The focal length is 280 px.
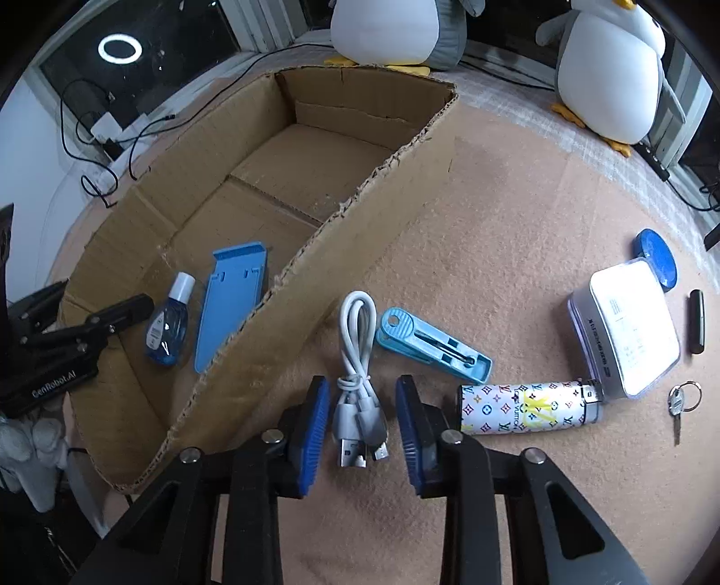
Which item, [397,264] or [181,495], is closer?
[181,495]

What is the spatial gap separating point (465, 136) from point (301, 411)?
22.4cm

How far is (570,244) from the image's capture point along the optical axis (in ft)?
0.449

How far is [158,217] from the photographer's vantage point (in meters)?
0.165

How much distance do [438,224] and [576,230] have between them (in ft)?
0.328

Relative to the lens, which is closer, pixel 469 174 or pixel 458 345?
pixel 458 345

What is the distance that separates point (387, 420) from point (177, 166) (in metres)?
0.223

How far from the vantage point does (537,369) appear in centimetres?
11.8

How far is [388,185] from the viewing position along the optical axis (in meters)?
0.096

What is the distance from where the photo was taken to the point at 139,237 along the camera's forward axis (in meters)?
0.160

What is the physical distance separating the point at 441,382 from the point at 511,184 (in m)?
0.143

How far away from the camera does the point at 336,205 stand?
0.161 meters

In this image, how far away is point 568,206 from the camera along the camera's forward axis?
5.76 inches

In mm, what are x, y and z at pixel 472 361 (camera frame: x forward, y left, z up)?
(114, -49, -22)

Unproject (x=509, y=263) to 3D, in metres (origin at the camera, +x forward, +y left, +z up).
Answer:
(0.139, -0.083, 0.027)

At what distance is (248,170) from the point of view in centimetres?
19.1

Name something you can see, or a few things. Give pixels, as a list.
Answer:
- white cable (357, 360)

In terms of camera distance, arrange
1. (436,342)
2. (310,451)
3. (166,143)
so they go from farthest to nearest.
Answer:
(166,143) → (436,342) → (310,451)
